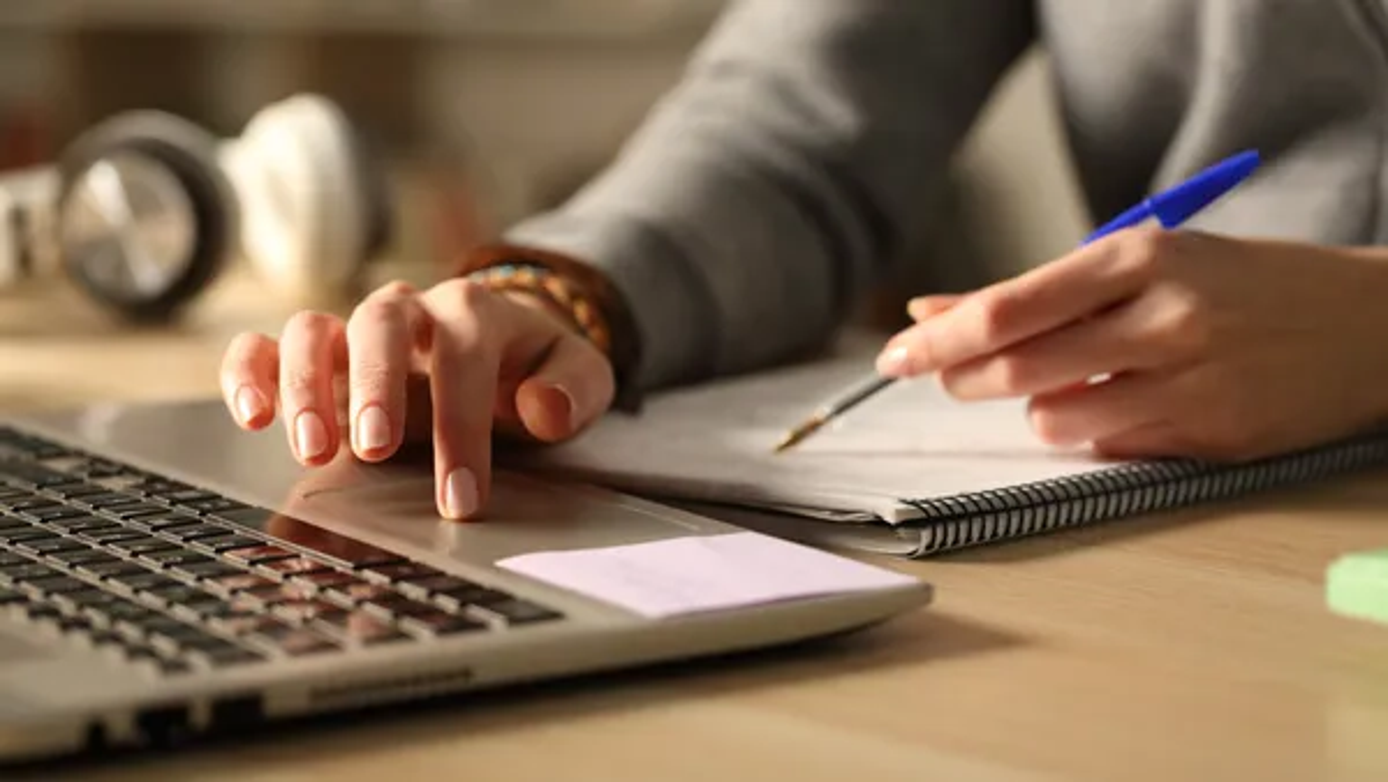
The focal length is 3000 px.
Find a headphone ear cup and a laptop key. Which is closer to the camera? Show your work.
Headphone ear cup: at (195, 193), depth ≈ 111.0 cm
Laptop key: at (359, 628), depth ≈ 60.1 cm
Compare the depths: 60.1 < 111.0
Closer: laptop key
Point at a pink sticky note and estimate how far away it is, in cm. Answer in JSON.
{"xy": [702, 574], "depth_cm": 64.5}
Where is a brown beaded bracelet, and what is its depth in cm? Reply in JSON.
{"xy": [567, 301], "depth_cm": 88.4}
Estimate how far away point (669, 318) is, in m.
0.91
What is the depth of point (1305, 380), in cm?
80.7
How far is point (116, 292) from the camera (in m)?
1.12
